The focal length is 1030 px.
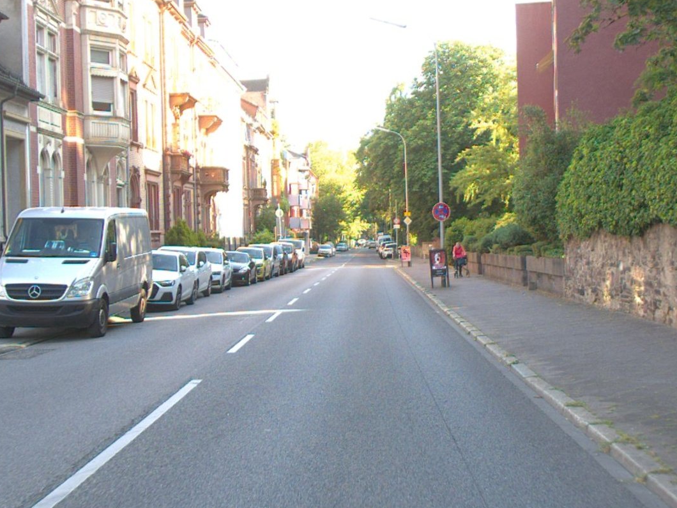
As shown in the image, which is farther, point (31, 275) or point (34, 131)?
point (34, 131)

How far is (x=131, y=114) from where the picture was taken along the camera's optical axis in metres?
39.4

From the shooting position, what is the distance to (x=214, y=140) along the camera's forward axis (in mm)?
69855

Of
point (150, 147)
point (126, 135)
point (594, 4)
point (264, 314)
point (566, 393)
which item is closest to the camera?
point (566, 393)

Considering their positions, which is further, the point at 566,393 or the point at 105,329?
the point at 105,329

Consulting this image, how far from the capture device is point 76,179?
36006 millimetres

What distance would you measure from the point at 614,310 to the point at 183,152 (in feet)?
123

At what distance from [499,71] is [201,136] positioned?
25.1 meters

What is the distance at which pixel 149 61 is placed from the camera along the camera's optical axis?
164 feet

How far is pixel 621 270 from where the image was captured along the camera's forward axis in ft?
63.8

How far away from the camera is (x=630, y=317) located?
57.0 feet

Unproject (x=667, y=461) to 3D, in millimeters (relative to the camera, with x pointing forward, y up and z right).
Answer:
(7002, -1341, 2227)

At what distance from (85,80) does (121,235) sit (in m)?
18.3

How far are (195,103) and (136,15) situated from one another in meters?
9.33

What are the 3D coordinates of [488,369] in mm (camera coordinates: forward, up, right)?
(12731, -1349, 1855)

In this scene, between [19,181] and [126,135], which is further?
[126,135]

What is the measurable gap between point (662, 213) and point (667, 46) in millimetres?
3233

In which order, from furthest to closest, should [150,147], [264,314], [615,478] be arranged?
[150,147]
[264,314]
[615,478]

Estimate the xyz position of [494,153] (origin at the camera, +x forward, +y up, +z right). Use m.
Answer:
(73.64, 6.83, 11.12)

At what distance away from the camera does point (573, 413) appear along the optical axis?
31.0 feet

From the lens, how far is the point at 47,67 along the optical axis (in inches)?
1327

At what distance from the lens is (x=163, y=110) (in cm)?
5204

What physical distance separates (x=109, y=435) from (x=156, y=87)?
1706 inches
